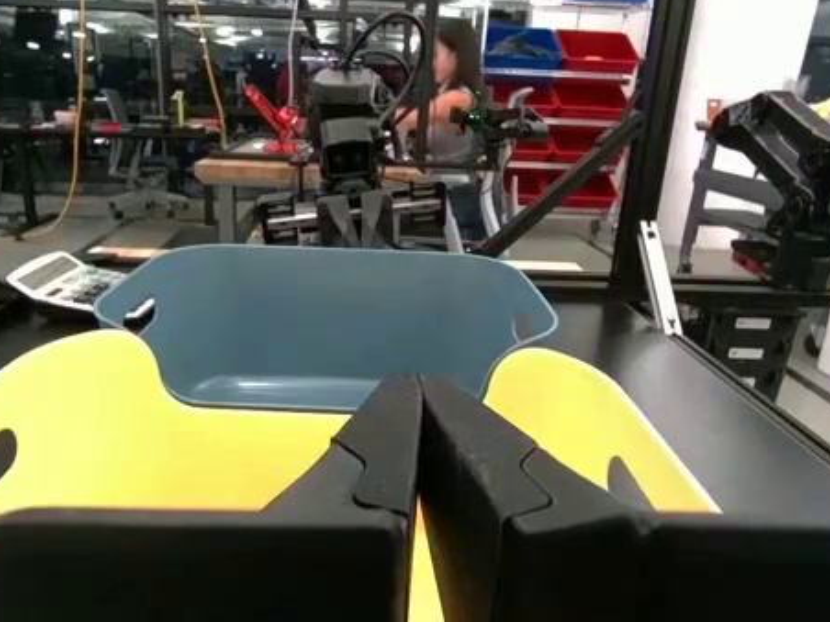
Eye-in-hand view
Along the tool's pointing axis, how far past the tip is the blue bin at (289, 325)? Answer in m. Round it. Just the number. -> 0.39
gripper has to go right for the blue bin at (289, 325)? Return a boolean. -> false
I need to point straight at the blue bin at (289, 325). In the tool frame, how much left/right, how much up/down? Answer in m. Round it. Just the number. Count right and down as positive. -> (-0.08, 0.15)
